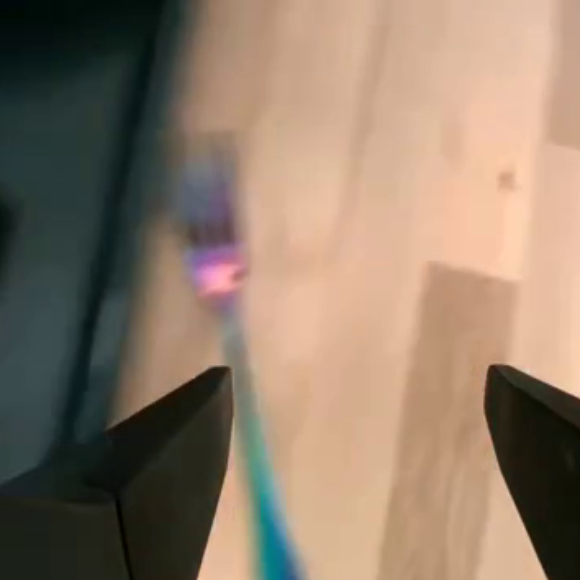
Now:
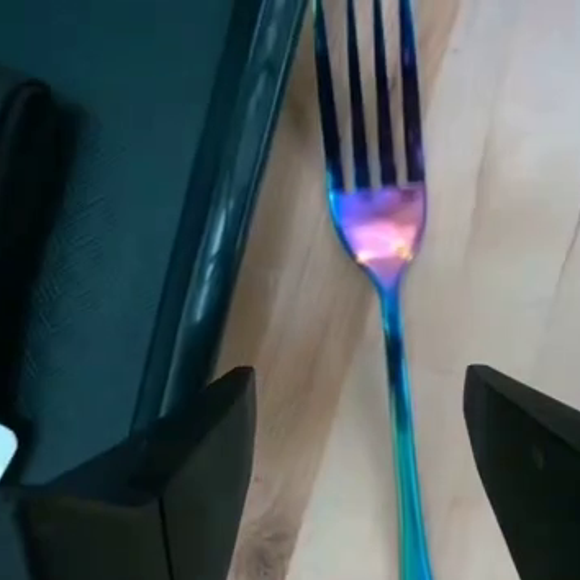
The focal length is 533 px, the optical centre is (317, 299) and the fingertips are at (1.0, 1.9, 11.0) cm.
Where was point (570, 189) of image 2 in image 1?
[325, 243]
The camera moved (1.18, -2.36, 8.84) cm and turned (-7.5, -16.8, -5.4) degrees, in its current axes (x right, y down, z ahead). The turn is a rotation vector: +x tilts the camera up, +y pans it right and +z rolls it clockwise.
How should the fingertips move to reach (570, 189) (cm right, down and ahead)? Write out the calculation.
Match in image 1: (325, 243)
Lens distortion: small
Corrected for the turn = (325, 243) rotated by (7.5, 16.8, 5.4) degrees = (498, 175)
Shift in x = 498 - 570 = -72 px
Pixels from centre = 498 - 317 = 181 px
Depth = (focal length * move right - pixels from centre * move ahead) / shift = (533 * 1.18 - 181 * 8.84) / (-72) = (628.94 - 1600.04) / (-72) = -971.1 / (-72) = 13.5 cm
Right of the camera = (x - centre x) * depth / focal length = (570 - 317) * 13.5 / 533 = 6.4 cm
Down from the camera = (y - centre y) * depth / focal length = (189 - 299) * 13.5 / 533 = -2.8 cm
From the fingertips = (right, down, depth) - fingertips = (6.4, -2.8, 13.5) - (1.0, 1.9, 11.0) = (5.4, -4.7, 2.5) cm
Between the fingers? no
